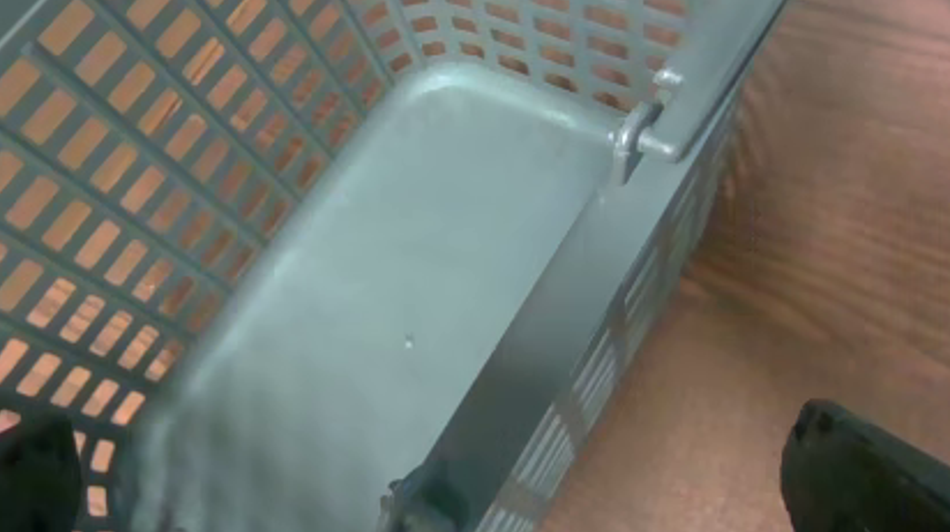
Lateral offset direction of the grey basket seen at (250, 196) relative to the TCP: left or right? Left.
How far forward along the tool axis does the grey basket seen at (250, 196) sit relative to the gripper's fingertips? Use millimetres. 341 millimetres.
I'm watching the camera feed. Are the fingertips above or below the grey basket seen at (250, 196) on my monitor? Below.
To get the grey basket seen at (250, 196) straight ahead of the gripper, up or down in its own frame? Down.
